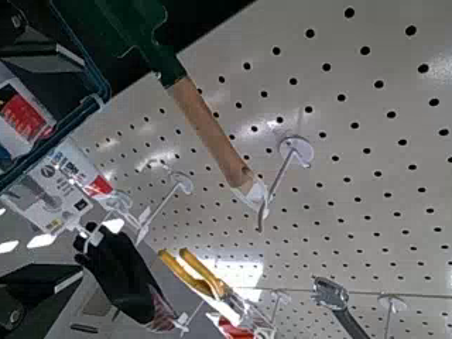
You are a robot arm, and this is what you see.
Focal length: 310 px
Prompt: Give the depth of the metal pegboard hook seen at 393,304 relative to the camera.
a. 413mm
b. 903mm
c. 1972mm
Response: a.

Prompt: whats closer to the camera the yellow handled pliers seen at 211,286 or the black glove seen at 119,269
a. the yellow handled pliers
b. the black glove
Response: a.

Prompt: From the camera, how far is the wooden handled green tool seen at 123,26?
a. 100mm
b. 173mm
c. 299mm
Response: b.

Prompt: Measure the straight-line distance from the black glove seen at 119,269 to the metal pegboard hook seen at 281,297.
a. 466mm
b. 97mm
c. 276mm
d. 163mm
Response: c.

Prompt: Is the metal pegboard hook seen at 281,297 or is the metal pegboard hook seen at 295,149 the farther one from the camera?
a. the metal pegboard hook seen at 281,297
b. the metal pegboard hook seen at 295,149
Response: a.

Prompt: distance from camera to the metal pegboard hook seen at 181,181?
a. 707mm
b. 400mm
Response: b.

